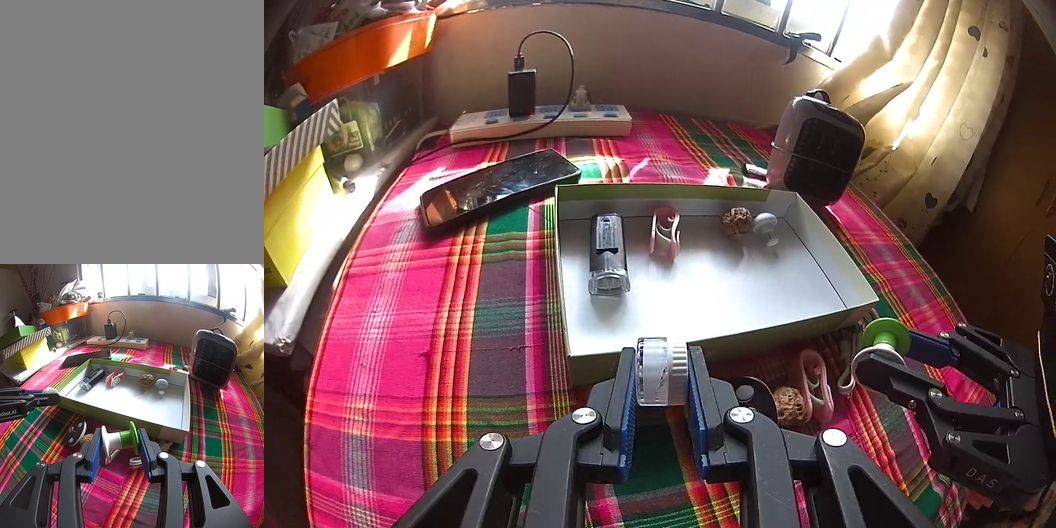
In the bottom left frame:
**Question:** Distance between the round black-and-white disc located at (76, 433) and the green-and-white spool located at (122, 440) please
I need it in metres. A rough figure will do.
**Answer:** 0.09

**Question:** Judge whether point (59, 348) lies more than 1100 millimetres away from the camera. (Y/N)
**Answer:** N

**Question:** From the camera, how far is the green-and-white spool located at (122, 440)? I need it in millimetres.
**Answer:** 106

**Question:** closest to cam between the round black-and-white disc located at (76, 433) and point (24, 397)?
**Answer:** point (24, 397)

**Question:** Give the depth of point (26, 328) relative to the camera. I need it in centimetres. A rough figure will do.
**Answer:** 29

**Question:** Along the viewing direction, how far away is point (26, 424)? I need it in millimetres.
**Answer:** 182

